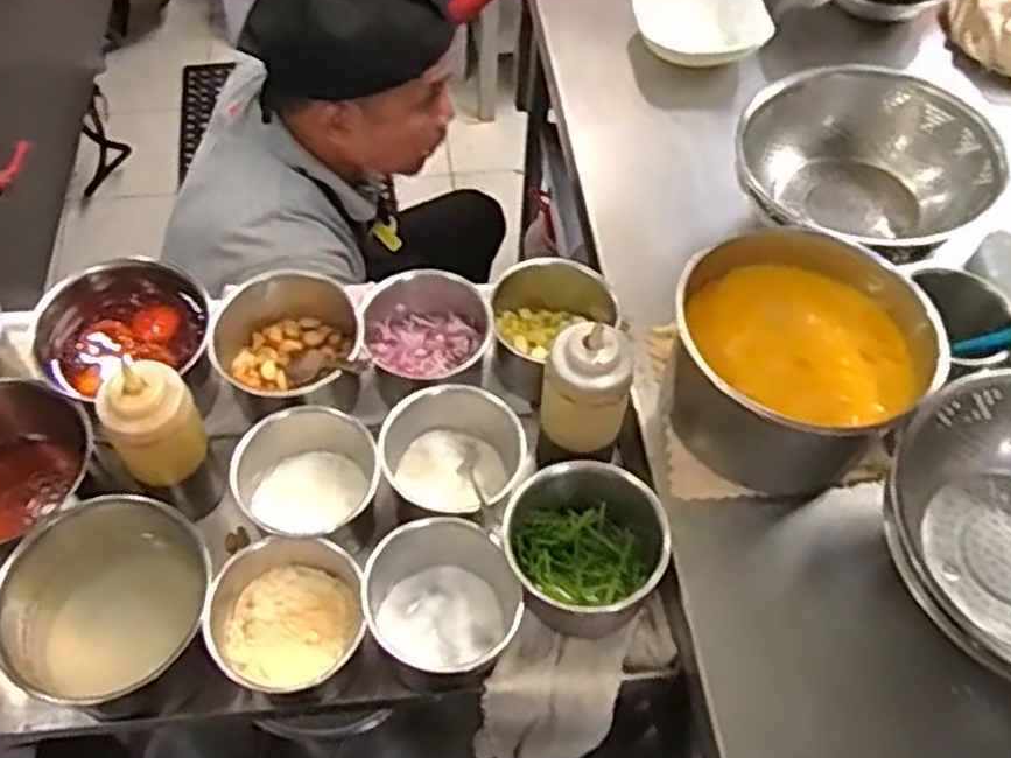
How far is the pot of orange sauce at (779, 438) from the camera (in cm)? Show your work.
Opposite edges: (671, 368), (949, 368)
Real span ~ 22.9 cm
Span in the image = 949 - 671 = 278 px
Focal length ~ 890 px
Depth = focal length * real span / span in the image = 890 * 22.9 / 278 = 73.3 cm
